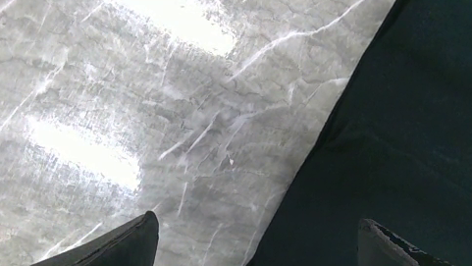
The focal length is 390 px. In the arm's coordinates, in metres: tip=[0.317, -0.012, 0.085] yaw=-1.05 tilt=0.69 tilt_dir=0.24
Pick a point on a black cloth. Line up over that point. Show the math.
Black cloth: at (452, 138)
Where the gripper would land: (233, 182)
Offset right in the image ≈ 0.134 m
Offset up in the image ≈ 0.024 m
Image right, in the arm's axes = (cos(yaw), sin(yaw)) = (cos(-1.05), sin(-1.05)) = (0.498, -0.867)
Image up, in the arm's axes = (-sin(yaw), cos(yaw)) = (0.867, 0.498)
Move = offset right × image right + offset up × image up = 0.134 × (0.498, -0.867) + 0.024 × (0.867, 0.498) = (0.088, -0.104) m
Target = tip + move = (0.317, -0.012) + (0.088, -0.104) = (0.405, -0.116) m
Distance to move = √(0.088² + (-0.104)²) = 0.136 m
Lined up already (within 0.02 m)? 0.136 ≥ 0.02, so no
